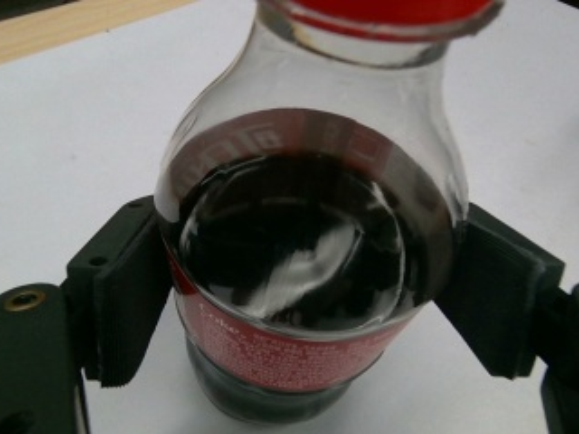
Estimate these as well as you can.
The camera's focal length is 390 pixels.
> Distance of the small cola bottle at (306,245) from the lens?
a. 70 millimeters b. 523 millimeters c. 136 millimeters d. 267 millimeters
a
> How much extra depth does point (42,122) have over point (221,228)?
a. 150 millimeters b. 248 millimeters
a
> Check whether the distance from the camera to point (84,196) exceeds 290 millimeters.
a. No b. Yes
a
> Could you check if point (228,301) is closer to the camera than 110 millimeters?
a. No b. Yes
b
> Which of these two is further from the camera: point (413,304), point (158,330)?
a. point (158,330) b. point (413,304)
a
